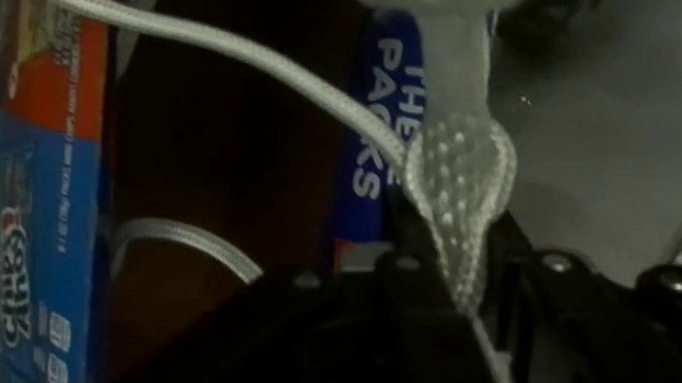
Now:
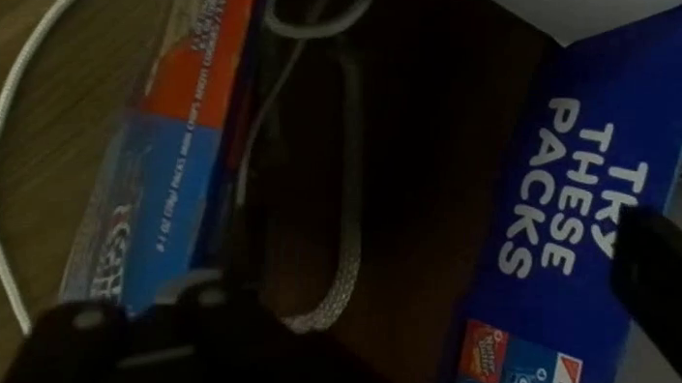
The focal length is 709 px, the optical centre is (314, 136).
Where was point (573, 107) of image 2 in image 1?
[397, 47]
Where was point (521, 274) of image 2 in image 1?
[373, 195]
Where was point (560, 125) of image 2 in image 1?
[389, 63]
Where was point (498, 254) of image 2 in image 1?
[352, 180]
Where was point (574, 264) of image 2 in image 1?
hidden
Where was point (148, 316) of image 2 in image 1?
on the gripper
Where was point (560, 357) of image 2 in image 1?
hidden
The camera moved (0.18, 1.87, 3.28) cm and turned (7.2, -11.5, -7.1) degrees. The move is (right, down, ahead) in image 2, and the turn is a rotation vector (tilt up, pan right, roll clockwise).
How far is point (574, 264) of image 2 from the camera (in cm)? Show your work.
Same point in image 1: hidden, so can't triangulate
Estimated depth ≈ 26.7 cm
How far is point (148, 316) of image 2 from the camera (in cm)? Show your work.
Same point in image 1: it moves with the camera, so can't triangulate
Estimated depth ≈ 12.0 cm
